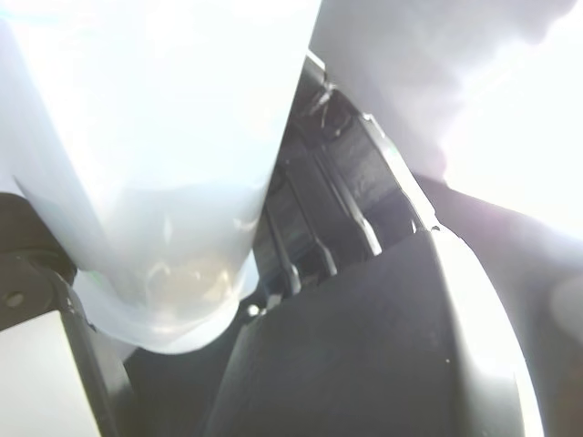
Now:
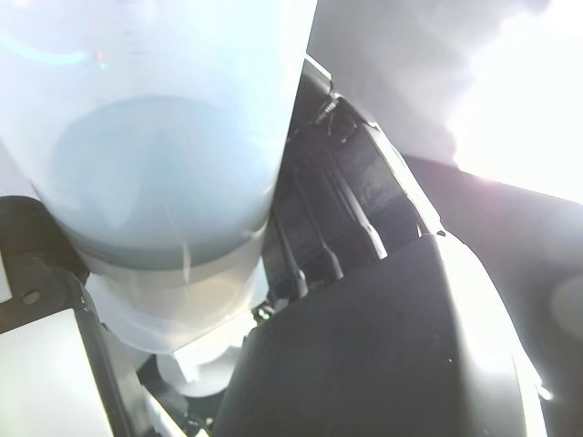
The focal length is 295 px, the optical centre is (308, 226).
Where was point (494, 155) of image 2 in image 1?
[482, 174]
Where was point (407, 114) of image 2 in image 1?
[401, 129]
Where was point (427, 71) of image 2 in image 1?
[423, 89]
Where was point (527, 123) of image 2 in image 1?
[516, 146]
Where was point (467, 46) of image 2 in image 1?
[463, 69]
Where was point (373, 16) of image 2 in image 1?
[372, 32]
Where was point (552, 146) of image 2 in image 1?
[538, 169]
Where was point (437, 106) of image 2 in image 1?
[430, 124]
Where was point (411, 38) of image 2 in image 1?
[409, 57]
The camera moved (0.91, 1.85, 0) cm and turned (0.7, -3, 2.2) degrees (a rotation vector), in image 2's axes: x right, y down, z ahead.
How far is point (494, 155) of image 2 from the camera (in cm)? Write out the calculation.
Same point in image 1: (482, 174)
Lens distortion: small
Without the rotation = (482, 174) rotated by (-0.7, 3, -2.2) degrees = (501, 169)
Parallax in y = 169 - 155 = 14 px
Pixels from centre = 169 - 226 = -57 px
Depth = (focal length * move down - pixels from centre * move ahead) / parallax = (295 * 1.85 - (-57) * 0) / 14 = (545.75 - 0) / 14 = 545.75 / 14 = 39.0 cm
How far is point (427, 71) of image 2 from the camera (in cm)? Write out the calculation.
Same point in image 1: (423, 89)
Lens distortion: small
Without the rotation = (423, 89) rotated by (-0.7, 3, -2.2) degrees = (435, 86)
Parallax in y = 86 - 71 = 15 px
Pixels from centre = 86 - 226 = -140 px
Depth = (focal length * move down - pixels from centre * move ahead) / parallax = (295 * 1.85 - (-140) * 0) / 15 = (545.75 - 0) / 15 = 545.75 / 15 = 36.4 cm
